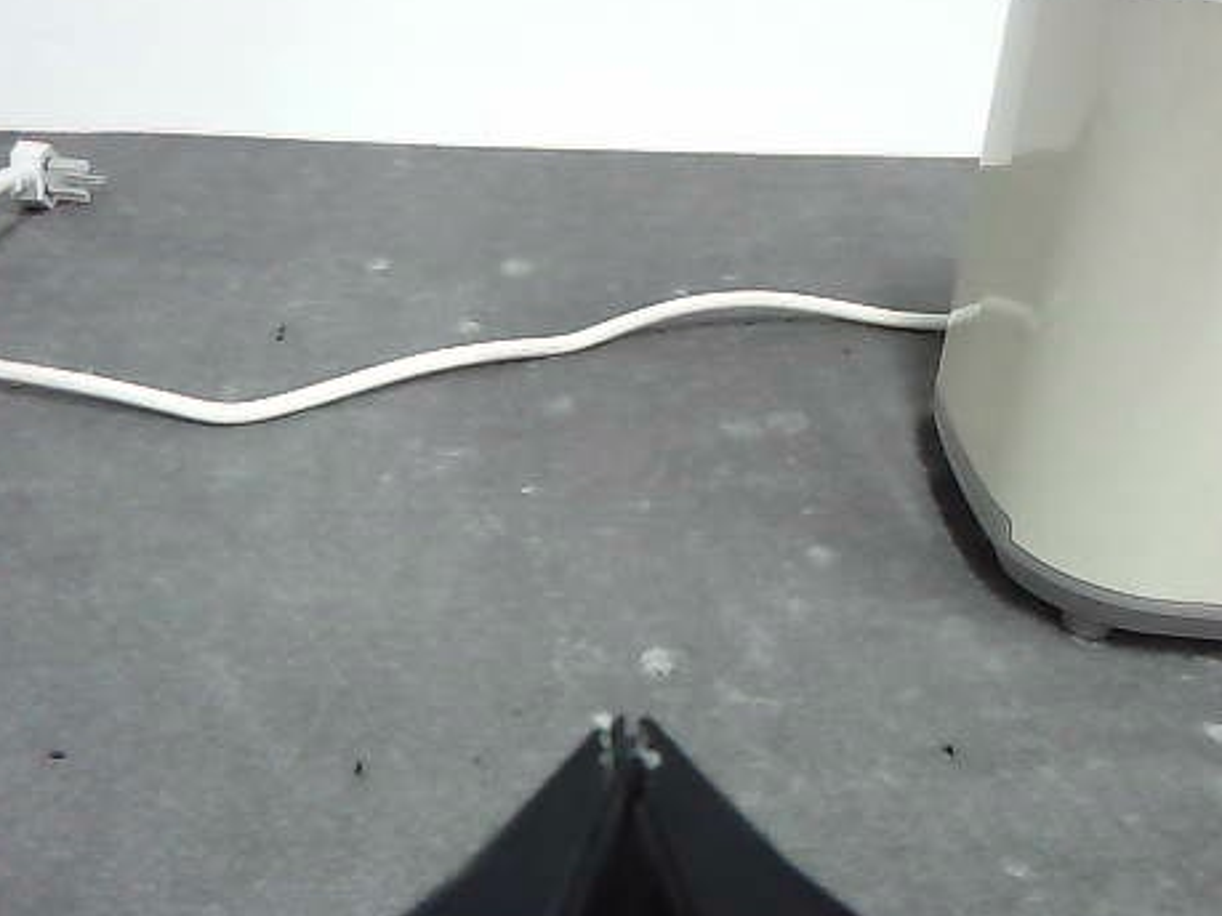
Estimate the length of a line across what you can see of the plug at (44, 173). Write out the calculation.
Actual size ≈ 4.4 cm
Endpoints: (14, 173), (99, 173)
Apparent size = 99 - 14 = 85 px
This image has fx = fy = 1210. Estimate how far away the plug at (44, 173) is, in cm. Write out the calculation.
Depth = focal length * actual size / apparent size = 1210 * 4.4 / 85 = 62.6 cm
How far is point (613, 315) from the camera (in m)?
0.521
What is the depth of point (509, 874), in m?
0.095
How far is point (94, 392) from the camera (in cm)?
43.7
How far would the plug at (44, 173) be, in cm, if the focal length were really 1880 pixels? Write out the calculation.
Depth = focal length * actual size / apparent size = 1880 * 4.4 / 85 = 97.3 cm
